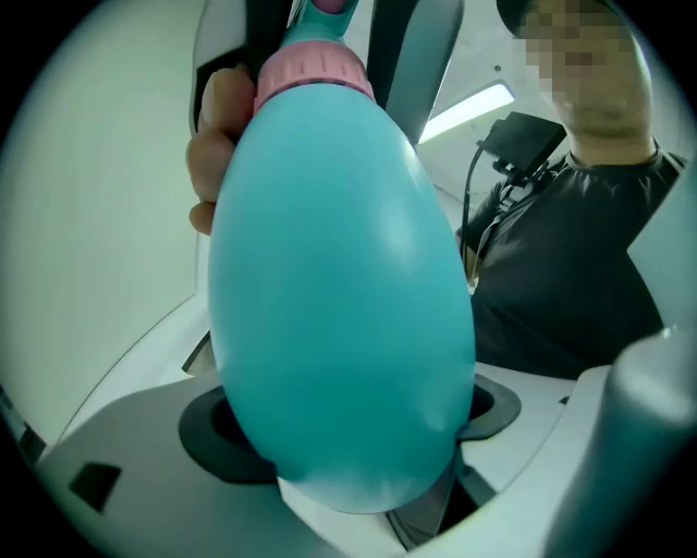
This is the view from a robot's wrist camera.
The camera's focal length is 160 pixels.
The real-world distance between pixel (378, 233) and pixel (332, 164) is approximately 0.051 metres.
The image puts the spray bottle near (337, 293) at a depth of 0.078 metres.
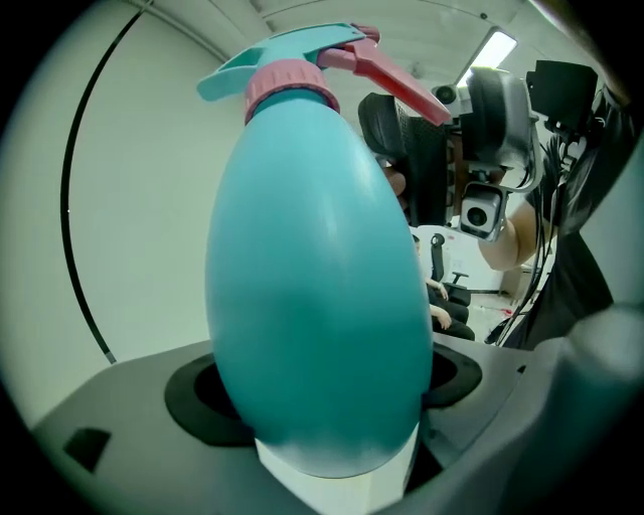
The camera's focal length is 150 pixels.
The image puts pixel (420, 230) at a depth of 2.257 metres.
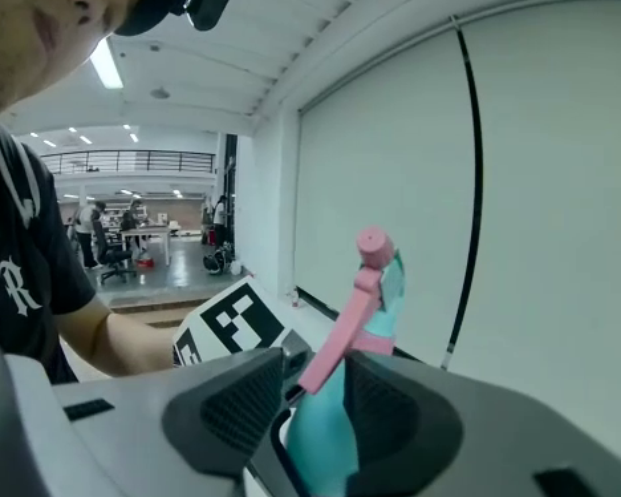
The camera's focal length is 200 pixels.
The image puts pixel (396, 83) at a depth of 1.114 metres.
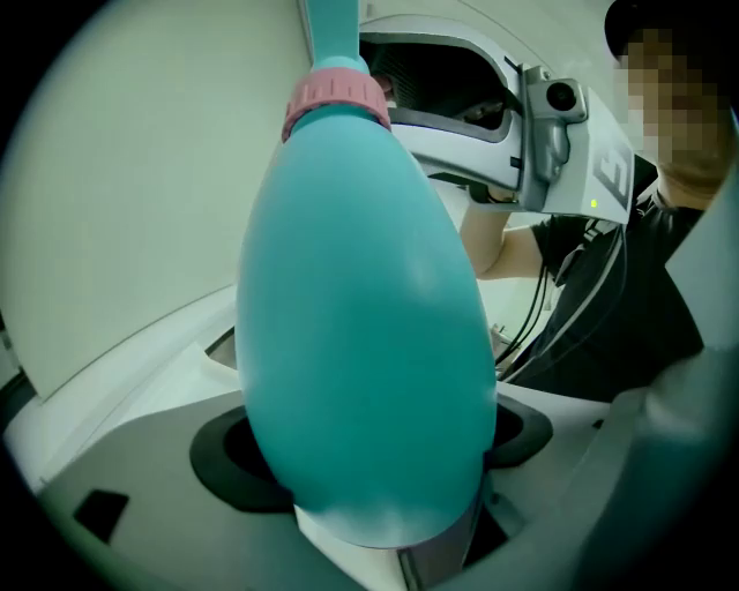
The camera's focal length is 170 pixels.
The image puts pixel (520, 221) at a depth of 2.510 metres.
